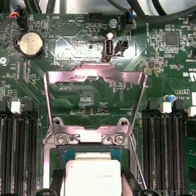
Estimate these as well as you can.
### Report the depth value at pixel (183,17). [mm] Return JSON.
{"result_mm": 182}

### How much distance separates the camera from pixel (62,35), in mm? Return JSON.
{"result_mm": 169}

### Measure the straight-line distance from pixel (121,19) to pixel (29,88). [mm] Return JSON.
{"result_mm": 100}

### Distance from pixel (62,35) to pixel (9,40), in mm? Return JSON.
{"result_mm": 46}

